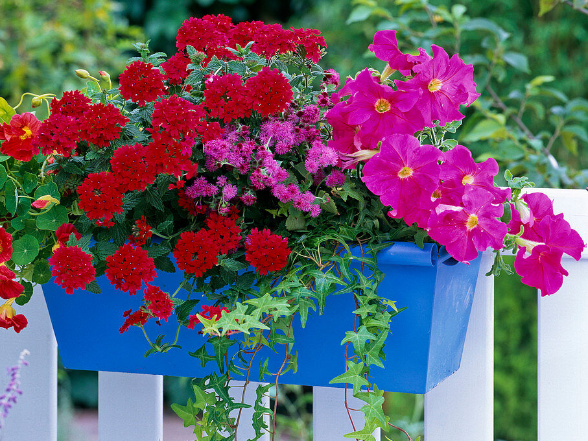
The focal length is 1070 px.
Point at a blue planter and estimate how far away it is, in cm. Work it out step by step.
Pixel: (314, 342)
Edges: (58, 339), (467, 318)
Size in pixels = sqrt((467 - 58)^2 + (339 - 318)^2) = 410 px
Physical size ≈ 47.4 cm
Distance = focal length * physical size / size in pixels = 1070 * 47.4 / 410 = 123.7 cm
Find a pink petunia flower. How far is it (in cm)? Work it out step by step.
Pixel: (403, 174)
Edges: (401, 216), (406, 134)
Size in pixels = sqrt((406 - 401)^2 + (216 - 134)^2) = 82 px
Physical size ≈ 8.6 cm
Distance = focal length * physical size / size in pixels = 1070 * 8.6 / 82 = 112.2 cm
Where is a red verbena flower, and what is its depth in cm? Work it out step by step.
Pixel: (100, 196)
Edges: (96, 173), (104, 220)
Size in pixels = sqrt((104 - 96)^2 + (220 - 173)^2) = 48 px
Physical size ≈ 5.2 cm
Distance = focal length * physical size / size in pixels = 1070 * 5.2 / 48 = 115.9 cm
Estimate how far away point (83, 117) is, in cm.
118.9
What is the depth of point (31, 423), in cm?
149.0
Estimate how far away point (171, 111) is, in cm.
115.6
